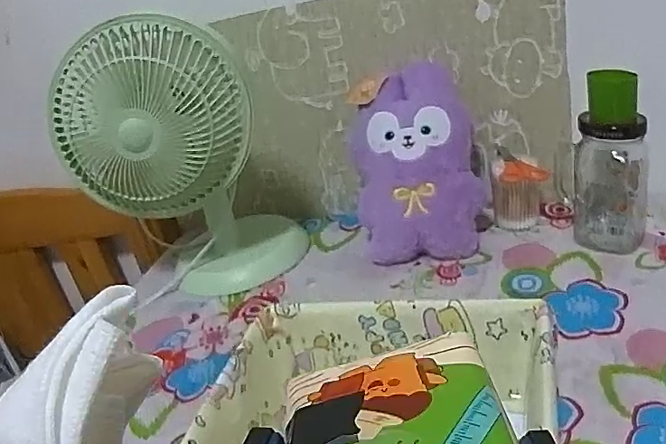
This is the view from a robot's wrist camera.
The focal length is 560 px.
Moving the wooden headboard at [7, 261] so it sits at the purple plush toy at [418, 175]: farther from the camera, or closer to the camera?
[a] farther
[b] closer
[b] closer
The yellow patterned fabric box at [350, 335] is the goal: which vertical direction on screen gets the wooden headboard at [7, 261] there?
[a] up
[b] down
[b] down
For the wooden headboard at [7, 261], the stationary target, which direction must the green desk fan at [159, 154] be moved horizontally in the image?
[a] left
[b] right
[a] left
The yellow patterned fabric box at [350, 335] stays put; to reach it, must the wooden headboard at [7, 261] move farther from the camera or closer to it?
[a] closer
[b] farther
[a] closer
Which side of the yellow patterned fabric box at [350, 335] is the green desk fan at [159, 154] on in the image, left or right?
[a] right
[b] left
[b] left
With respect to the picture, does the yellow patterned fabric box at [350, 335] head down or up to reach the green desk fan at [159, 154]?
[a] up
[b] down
[a] up
